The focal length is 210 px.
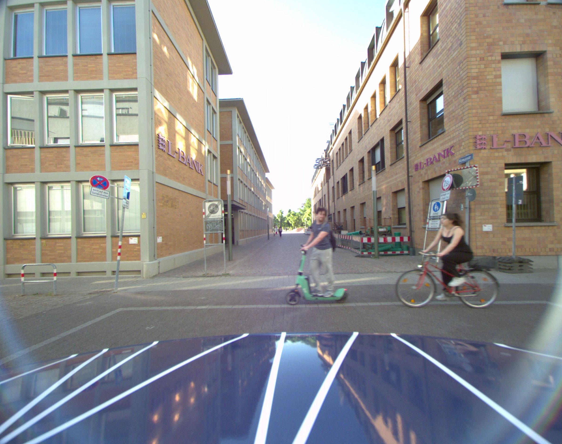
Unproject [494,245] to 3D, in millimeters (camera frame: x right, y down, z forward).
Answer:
(7116, 803, 6969)

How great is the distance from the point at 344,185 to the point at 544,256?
1866 centimetres

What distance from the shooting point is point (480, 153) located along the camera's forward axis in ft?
23.2

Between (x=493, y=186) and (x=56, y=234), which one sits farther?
(x=56, y=234)

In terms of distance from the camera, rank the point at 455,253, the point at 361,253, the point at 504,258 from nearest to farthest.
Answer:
the point at 455,253 → the point at 504,258 → the point at 361,253

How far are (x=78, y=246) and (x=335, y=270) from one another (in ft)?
29.0

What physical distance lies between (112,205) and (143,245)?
1.74m

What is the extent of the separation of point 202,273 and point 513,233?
10.6m

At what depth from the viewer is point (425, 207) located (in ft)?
31.7

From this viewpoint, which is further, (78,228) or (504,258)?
(78,228)

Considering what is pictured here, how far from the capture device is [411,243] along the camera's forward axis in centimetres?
1035

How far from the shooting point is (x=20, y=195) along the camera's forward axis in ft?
25.8

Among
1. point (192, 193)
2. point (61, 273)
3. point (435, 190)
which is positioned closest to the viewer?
point (61, 273)

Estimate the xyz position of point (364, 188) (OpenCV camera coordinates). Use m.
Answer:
(6.88, -2.77, 17.47)

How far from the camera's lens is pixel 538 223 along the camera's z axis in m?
7.25

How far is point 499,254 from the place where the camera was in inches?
273

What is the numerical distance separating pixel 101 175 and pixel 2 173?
140 inches

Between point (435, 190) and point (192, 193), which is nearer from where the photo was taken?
point (435, 190)

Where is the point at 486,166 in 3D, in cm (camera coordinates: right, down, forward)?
(685, -183, 703)

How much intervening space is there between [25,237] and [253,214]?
70.7ft

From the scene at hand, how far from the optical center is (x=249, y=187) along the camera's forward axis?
2645 cm

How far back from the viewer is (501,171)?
276 inches

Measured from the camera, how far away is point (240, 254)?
13904 mm
